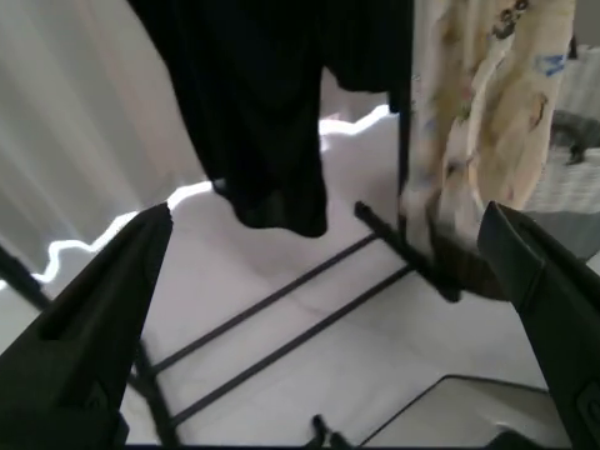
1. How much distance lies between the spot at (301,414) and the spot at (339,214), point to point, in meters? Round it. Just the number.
0.59
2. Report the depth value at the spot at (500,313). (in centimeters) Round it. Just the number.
96
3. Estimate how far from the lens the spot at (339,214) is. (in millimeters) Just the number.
1257
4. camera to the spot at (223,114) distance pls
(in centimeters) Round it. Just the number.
64
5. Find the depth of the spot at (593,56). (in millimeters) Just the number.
799
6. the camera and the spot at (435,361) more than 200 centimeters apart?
no
